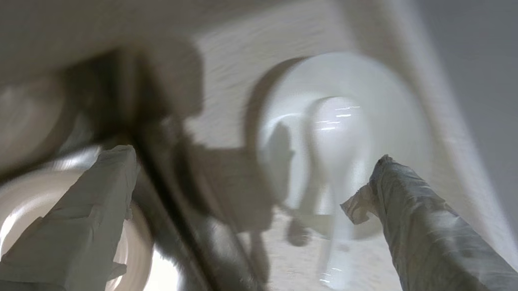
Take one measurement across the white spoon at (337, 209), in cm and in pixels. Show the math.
Physical span: about 14.7 cm
Edges: (337, 97), (337, 289)
Span in the image = 289 - 97 = 192 px
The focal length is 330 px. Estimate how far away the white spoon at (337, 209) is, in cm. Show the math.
Depth = focal length * physical span / span in the image = 330 * 14.7 / 192 = 25.3 cm
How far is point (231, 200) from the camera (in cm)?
23.4
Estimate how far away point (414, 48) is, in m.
0.244
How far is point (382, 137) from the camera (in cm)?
25.0
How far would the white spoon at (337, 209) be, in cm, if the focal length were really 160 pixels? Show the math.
Depth = focal length * physical span / span in the image = 160 * 14.7 / 192 = 12.2 cm
